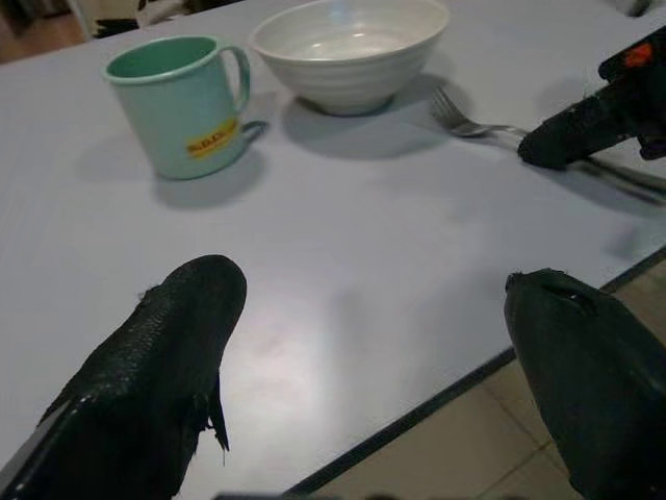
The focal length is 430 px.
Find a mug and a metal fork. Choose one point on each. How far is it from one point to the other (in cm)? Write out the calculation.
Mug: at (170, 83), depth ≈ 26.2 cm
Metal fork: at (646, 186), depth ≈ 25.1 cm
Offset in the image plane ≈ 29.5 cm
Depth offset = 26.2 - 25.1 = 1.1 cm
Distance = √(offset in the image plane² + depth offset²) = √(29.5² + 1.1²) = 29.5 cm
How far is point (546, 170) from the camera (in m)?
0.275
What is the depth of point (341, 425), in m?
0.177
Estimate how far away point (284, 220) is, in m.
0.272
